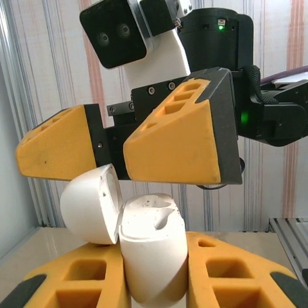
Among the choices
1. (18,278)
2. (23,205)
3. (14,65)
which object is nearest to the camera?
(18,278)

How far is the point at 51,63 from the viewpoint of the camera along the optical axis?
720 millimetres

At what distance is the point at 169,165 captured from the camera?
0.313 ft

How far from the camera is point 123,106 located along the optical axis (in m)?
0.195

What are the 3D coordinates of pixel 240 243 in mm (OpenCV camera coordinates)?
(221, 228, 635)

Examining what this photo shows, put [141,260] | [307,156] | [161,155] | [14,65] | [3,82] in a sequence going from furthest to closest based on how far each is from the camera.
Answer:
[3,82] → [14,65] → [307,156] → [161,155] → [141,260]

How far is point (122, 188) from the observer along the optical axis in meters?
0.790

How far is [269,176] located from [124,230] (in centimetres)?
71.1

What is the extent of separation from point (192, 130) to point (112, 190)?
37 mm

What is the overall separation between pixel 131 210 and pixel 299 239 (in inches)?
27.32

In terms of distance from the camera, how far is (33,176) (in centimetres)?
14.3

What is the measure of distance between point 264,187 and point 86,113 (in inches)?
25.77

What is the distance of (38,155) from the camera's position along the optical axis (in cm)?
14.5

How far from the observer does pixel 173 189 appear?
0.759 meters

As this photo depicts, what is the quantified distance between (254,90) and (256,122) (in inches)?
1.22

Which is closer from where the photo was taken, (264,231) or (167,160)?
(167,160)

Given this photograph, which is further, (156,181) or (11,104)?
(11,104)

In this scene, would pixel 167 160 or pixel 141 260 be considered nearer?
pixel 141 260

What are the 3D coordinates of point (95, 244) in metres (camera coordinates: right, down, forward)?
(-0.018, 0.028, 0.077)

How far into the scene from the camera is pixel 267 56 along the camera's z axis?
62.1cm

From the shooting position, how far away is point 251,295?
0.181 ft

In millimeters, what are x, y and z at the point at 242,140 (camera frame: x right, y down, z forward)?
(243, -38, 682)

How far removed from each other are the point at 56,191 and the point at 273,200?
67.9 cm
